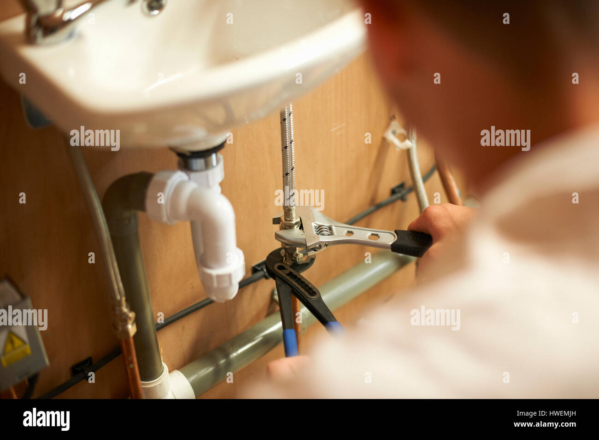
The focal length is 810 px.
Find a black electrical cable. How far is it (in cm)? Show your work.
Pixel: (208, 302)
Opposite edges: (38, 398), (433, 170)
Size in the image = sqrt((433 - 38)^2 + (398 - 170)^2) = 456 px
Real size: about 61.2 cm
Depth = focal length * real size / size in the image = 810 * 61.2 / 456 = 108.7 cm
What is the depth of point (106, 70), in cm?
79.0
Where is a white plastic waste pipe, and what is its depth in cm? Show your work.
Pixel: (205, 232)
Opposite edges: (165, 171), (237, 289)
Size in the image = sqrt((237 - 165)^2 + (289 - 171)^2) = 138 px
Real size: about 14.4 cm
Depth = focal length * real size / size in the image = 810 * 14.4 / 138 = 84.5 cm
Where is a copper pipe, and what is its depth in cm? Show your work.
Pixel: (131, 367)
Opposite edges: (126, 338), (137, 398)
Size in the image = sqrt((137 - 126)^2 + (398 - 338)^2) = 61 px
Real size: about 7.3 cm
Depth = focal length * real size / size in the image = 810 * 7.3 / 61 = 96.9 cm
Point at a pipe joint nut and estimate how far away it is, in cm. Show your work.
Pixel: (223, 278)
Opposite edges: (207, 294), (243, 256)
Size in the image = sqrt((243 - 207)^2 + (294 - 256)^2) = 52 px
Real size: about 5.7 cm
Depth = focal length * real size / size in the image = 810 * 5.7 / 52 = 88.8 cm
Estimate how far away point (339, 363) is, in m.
0.567
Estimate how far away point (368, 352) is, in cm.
55.9
